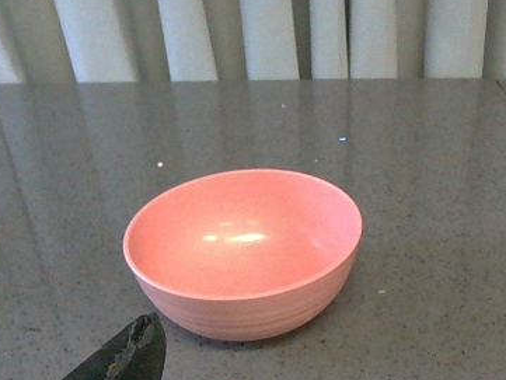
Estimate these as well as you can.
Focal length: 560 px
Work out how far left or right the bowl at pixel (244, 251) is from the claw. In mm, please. Left by 66 mm.
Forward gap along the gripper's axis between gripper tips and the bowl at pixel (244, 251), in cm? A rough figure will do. Roughly 24 cm.
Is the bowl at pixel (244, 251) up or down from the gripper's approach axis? Down.
